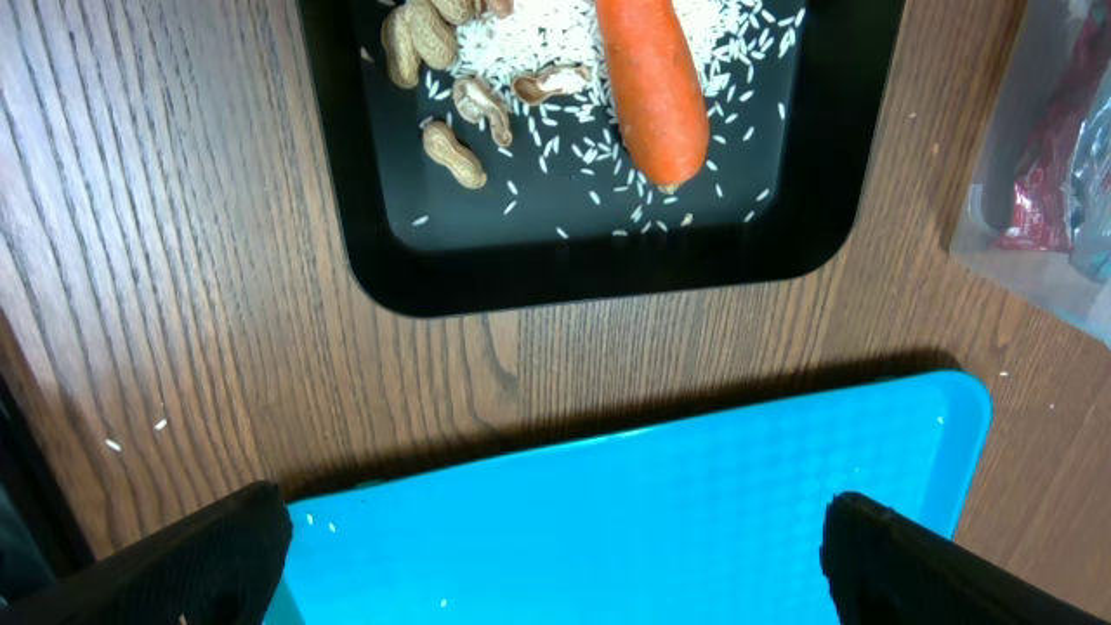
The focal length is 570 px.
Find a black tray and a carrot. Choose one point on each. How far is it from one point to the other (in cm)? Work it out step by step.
Black tray: at (492, 261), depth ≈ 22.9 cm
Carrot: at (653, 75), depth ≈ 18.6 cm
Offset across the image ≈ 8.2 cm
Depth offset = 22.9 - 18.6 = 4.3 cm
Total distance = √(offset across the image² + depth offset²) = √(8.2² + 4.3²) = 9.3 cm
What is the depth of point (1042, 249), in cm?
25.5
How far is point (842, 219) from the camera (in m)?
0.216
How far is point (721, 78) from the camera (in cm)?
21.7
